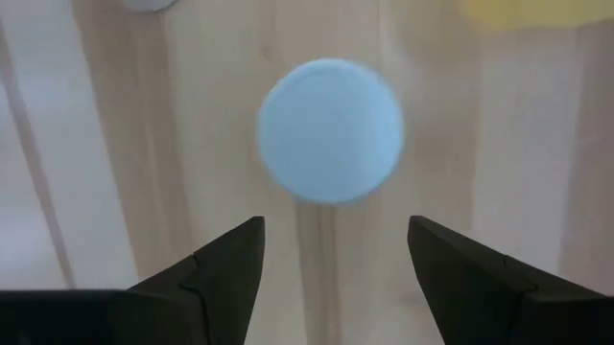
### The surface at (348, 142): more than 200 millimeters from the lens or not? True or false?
false

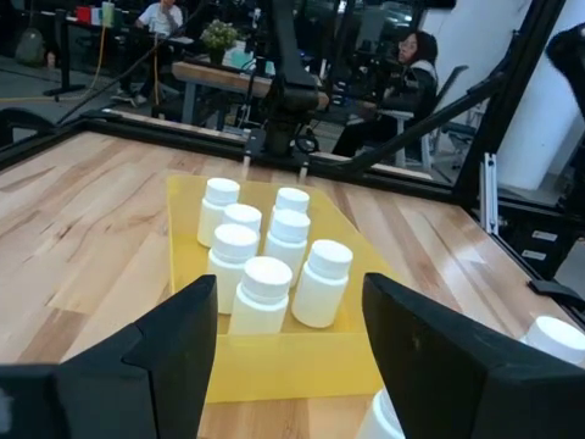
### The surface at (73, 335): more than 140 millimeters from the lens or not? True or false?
true

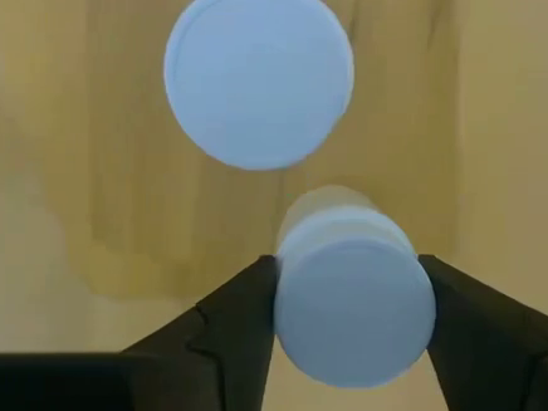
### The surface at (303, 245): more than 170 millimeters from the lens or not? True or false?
false

